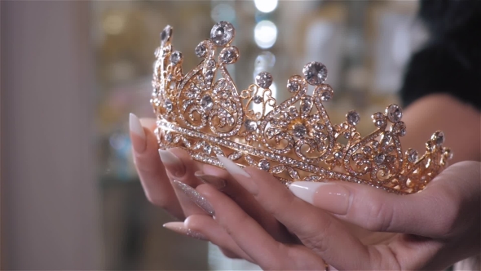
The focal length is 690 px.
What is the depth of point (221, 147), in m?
0.329
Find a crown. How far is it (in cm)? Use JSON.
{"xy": [280, 126], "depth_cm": 32.1}
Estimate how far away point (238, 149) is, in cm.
32.4
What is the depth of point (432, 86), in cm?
44.9
